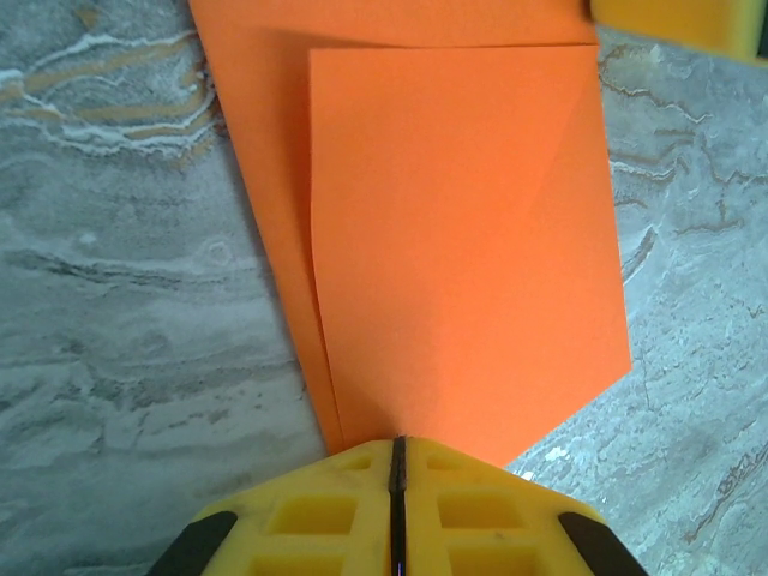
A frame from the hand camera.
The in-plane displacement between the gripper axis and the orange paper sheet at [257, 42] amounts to 2.1 cm left and 7.5 cm up.
